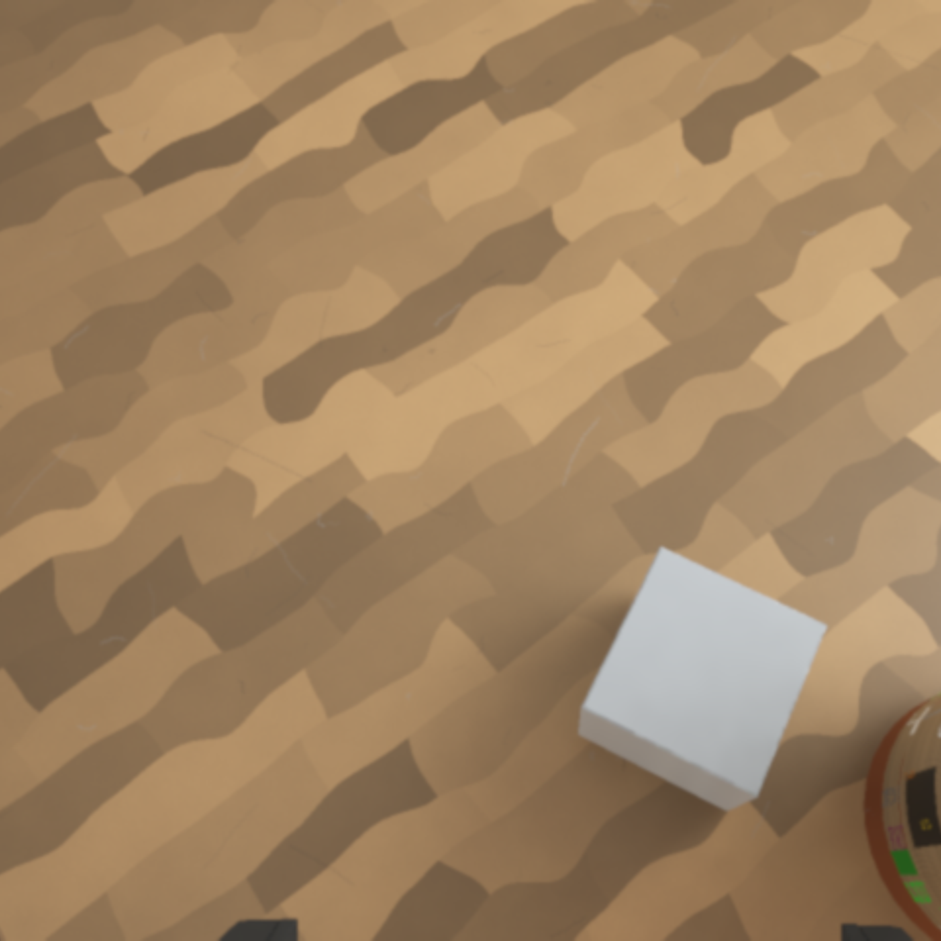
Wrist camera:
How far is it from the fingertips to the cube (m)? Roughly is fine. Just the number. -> 0.09
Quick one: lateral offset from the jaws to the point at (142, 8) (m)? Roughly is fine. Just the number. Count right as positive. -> -0.14
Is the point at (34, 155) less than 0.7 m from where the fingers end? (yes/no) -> Yes
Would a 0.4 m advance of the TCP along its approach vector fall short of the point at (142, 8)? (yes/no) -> No
